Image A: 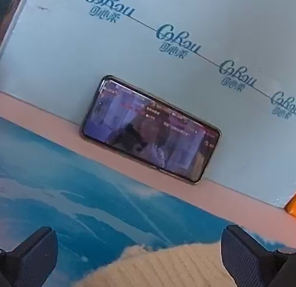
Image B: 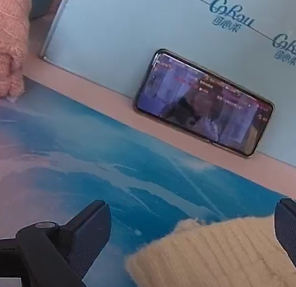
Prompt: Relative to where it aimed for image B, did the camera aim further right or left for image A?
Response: right

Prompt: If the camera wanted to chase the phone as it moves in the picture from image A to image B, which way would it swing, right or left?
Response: right

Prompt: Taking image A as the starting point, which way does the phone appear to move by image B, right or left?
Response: right

